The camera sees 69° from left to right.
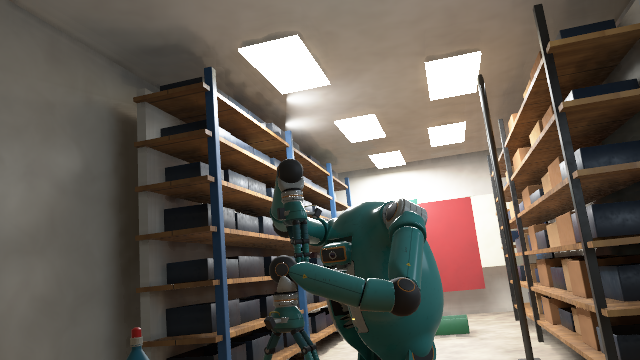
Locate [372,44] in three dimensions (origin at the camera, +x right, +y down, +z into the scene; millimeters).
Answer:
(538, -1388, 4762)

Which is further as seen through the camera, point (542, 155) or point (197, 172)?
point (542, 155)

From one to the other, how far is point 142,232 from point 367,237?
9.858 feet

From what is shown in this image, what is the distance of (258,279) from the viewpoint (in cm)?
450.0

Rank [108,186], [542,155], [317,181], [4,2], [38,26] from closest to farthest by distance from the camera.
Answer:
[4,2] < [38,26] < [108,186] < [542,155] < [317,181]

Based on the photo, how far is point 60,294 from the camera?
11.735ft

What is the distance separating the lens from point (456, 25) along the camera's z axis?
4547 mm

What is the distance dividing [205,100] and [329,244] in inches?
114.74

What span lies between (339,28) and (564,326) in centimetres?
388.2

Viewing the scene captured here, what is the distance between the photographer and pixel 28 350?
3.246 m

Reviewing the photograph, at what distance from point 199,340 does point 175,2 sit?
8.811 ft

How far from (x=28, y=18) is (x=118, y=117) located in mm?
1149

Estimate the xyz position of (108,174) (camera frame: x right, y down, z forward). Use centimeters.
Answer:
(-195.2, -5.1, 429.2)

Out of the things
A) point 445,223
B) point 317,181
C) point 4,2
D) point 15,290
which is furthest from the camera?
point 445,223

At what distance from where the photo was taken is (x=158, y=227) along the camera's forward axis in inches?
161.11

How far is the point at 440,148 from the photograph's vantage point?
932.2 cm

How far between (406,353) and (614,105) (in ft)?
8.997

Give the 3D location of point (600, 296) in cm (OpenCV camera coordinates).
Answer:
(182.2, 75.7, 302.1)

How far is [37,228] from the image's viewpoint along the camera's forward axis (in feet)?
11.365

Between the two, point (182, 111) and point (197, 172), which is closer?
point (197, 172)

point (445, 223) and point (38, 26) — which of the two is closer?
point (38, 26)

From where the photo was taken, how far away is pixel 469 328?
7380mm

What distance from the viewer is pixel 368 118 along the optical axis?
6807 millimetres
